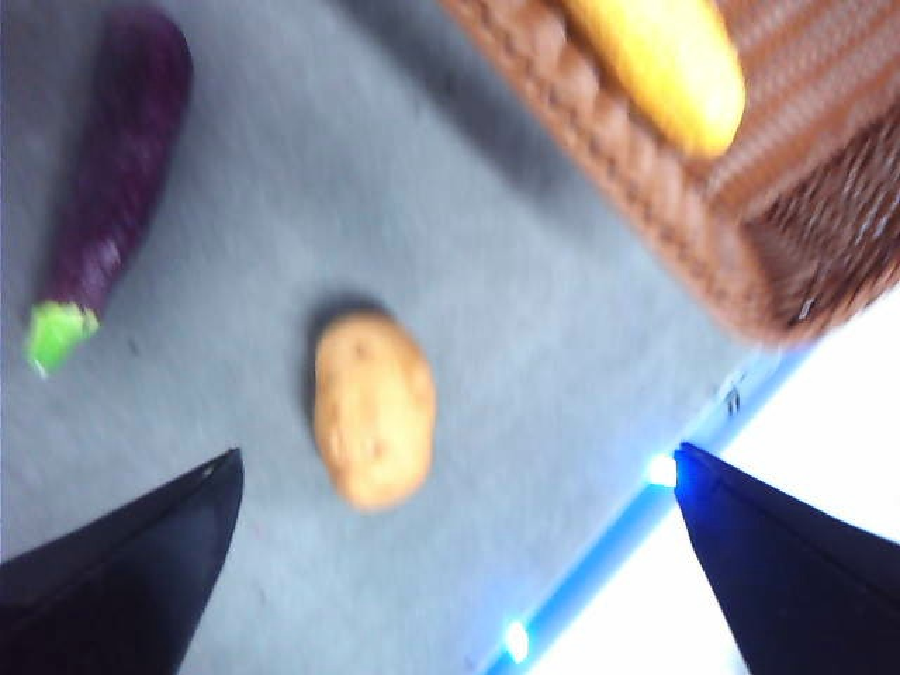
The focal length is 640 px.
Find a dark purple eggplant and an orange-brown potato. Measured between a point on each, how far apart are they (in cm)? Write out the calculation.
Dark purple eggplant: pixel (110, 170), depth ~ 28.5 cm
Orange-brown potato: pixel (373, 407), depth ~ 29.0 cm
Offset in the image plane ~ 15.7 cm
Depth offset = 29.0 - 28.5 = 0.5 cm
Distance = sqrt(offset in the image plane**2 + depth offset**2) = sqrt(15.7**2 + 0.5**2) = 15.7 cm
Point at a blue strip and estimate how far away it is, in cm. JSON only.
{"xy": [618, 561], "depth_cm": 38.3}
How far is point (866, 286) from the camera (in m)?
0.231
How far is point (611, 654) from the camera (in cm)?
38.1
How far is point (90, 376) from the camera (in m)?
0.309
